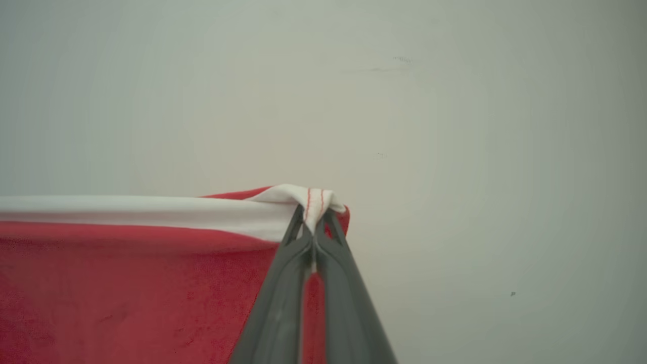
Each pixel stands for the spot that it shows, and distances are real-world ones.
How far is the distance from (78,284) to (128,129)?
7.18 inches

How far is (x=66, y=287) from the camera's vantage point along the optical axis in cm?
18.4

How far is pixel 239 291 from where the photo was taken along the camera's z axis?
186 millimetres

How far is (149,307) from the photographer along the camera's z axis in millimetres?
188

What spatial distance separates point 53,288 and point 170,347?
10.4 centimetres

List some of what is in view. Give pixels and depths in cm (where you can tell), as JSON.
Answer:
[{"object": "waistband", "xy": [151, 209]}, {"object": "stretched garment", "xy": [127, 283], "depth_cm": 18.7}]

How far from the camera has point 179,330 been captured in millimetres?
187

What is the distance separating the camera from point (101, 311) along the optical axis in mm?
185

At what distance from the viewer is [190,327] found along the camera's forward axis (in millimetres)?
188

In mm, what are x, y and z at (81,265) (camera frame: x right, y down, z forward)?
(-190, 51, 185)

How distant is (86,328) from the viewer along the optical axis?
18.4 cm

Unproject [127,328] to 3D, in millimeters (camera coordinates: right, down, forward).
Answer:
(-153, 101, 186)

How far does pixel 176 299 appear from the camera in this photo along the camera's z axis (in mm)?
189
